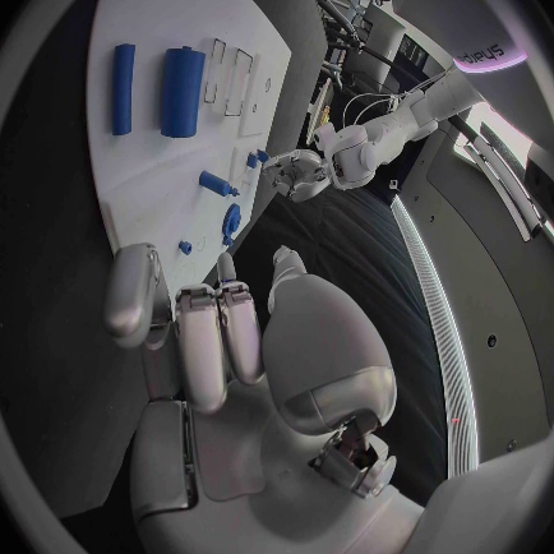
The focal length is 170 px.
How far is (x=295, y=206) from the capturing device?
1280 millimetres

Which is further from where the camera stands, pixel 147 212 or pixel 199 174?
pixel 199 174

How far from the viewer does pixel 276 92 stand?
27.9 cm

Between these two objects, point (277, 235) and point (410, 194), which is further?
point (410, 194)

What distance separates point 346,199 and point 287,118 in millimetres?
1624

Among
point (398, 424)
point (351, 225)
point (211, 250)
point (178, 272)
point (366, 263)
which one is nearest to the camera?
point (178, 272)

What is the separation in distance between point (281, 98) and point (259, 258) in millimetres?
635

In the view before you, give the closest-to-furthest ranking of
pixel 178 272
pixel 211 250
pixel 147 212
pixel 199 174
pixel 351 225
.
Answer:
pixel 147 212, pixel 199 174, pixel 178 272, pixel 211 250, pixel 351 225

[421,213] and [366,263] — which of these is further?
[421,213]

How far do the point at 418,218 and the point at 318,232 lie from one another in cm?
170.7

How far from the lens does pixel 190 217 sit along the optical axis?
0.667ft

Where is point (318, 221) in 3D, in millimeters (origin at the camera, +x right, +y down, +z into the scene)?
(326, -349, 1309)

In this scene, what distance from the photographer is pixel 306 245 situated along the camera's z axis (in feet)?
3.594

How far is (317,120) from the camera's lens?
4.583 ft

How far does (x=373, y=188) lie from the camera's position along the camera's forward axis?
255.3 cm

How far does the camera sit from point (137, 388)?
212 millimetres

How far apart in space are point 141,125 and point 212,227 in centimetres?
20.7

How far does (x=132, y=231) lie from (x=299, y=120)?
0.700 m

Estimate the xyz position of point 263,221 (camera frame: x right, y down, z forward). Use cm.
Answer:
(-8.5, -28.1, 106.7)

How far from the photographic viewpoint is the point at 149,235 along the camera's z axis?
0.465ft

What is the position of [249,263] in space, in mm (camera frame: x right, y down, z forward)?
(-138, -54, 862)

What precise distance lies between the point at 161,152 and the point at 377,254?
5.447 ft

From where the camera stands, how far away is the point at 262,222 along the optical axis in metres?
1.057
